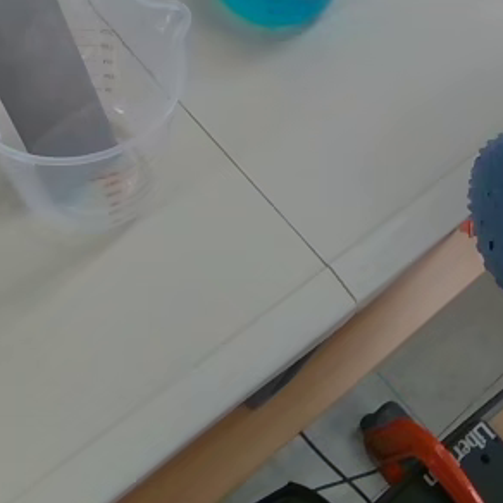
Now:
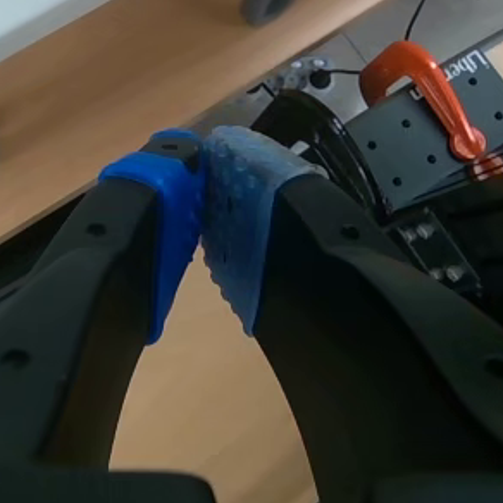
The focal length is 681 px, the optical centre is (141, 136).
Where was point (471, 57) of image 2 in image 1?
[477, 430]
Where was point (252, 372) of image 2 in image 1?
out of view
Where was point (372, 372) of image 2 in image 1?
on the gripper
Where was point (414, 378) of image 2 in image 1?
on the gripper
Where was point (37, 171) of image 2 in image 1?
out of view
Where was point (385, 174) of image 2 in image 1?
out of view
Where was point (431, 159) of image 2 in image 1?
out of view
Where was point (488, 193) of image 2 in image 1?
out of view
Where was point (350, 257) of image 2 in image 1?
on the gripper
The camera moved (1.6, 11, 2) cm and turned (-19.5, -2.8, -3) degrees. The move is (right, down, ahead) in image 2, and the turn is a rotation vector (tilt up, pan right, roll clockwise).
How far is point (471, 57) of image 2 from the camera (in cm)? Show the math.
Match in image 1: (477, 430)
Lens distortion: too large to triangulate
Depth ≈ 48.8 cm
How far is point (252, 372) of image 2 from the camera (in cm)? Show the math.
Match in image 1: out of view, so can't triangulate
Depth ≈ 44.3 cm
